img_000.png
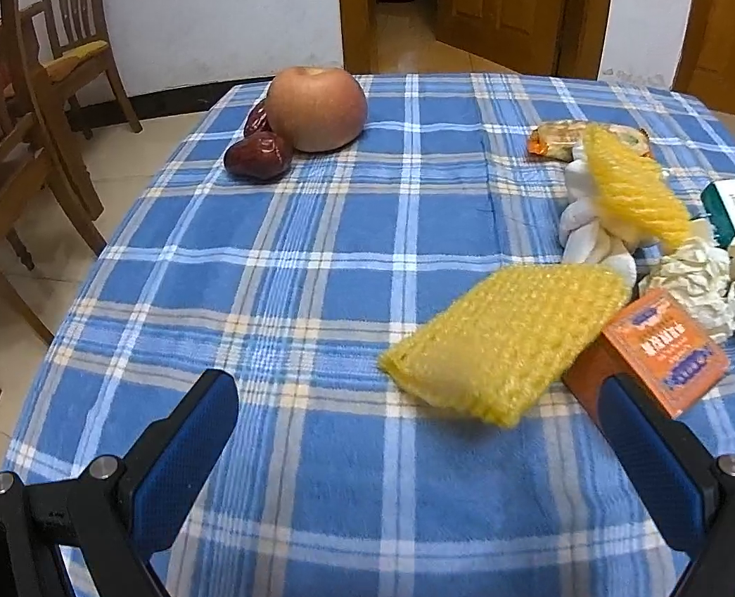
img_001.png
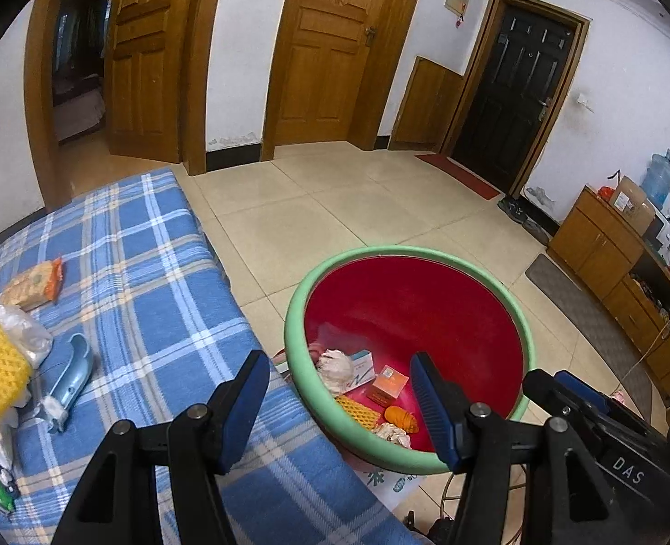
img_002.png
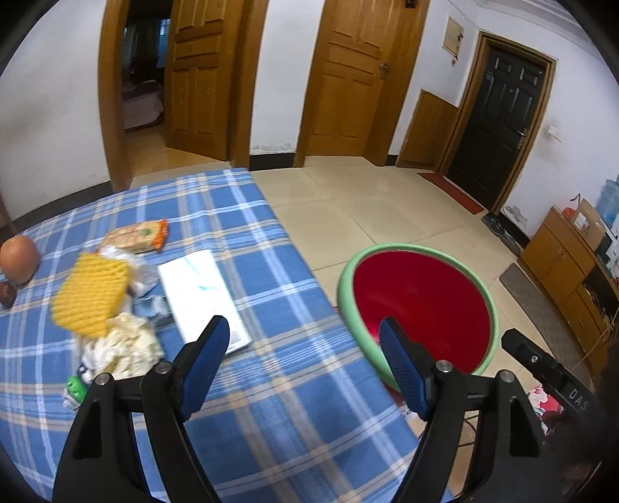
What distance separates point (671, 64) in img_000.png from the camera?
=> 119.6cm
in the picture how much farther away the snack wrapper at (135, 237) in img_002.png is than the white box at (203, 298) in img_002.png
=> 4.8cm
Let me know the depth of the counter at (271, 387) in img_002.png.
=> 16.5cm
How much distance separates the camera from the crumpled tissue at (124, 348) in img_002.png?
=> 11.6cm
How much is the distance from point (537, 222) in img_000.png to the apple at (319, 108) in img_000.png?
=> 16.6cm
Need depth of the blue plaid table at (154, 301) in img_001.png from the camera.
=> 18.0cm
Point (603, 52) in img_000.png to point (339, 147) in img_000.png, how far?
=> 150.4cm
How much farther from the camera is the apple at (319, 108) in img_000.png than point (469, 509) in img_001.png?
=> 24.1cm
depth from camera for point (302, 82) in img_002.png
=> 126.6cm
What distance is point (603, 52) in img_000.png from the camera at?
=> 123.7cm
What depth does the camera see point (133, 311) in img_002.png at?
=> 17.2cm
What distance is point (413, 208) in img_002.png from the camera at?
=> 161.5cm
